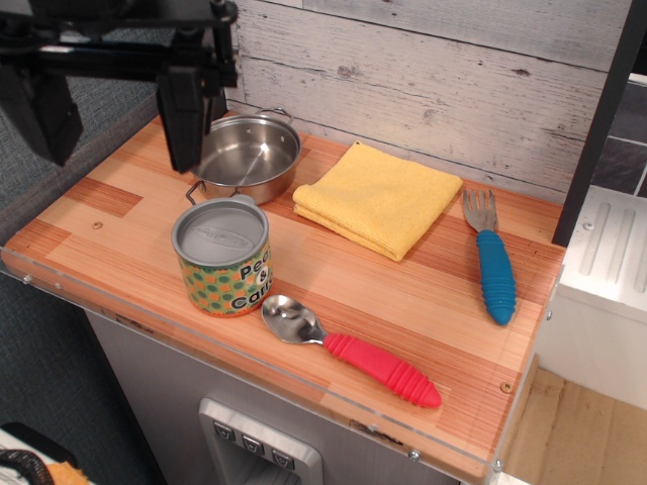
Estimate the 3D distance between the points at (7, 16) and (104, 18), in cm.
3.3
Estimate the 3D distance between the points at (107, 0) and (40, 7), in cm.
2.2
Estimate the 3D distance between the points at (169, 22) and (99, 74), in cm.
3.9
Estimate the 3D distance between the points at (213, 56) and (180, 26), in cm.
1.8
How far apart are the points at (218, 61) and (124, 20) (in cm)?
3.3
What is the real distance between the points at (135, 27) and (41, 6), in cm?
2.9
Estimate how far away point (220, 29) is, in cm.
20.7
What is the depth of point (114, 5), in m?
0.196
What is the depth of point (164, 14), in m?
0.200
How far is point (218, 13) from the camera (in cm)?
20.1
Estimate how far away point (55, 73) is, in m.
0.223
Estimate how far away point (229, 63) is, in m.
0.214
